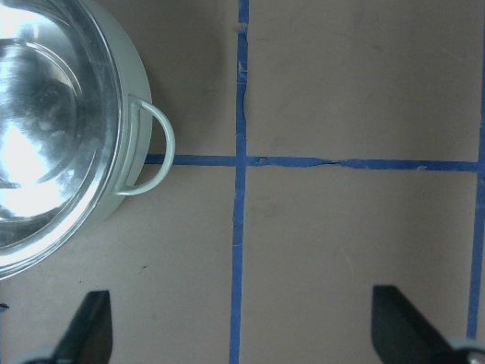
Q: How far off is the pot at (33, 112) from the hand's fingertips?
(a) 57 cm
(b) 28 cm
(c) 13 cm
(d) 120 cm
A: b
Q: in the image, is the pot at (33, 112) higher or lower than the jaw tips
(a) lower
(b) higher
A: b
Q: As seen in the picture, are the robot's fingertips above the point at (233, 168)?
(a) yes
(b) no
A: b
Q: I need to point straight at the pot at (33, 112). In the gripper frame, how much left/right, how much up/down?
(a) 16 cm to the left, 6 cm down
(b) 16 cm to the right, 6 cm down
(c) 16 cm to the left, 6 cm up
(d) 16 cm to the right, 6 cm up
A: c
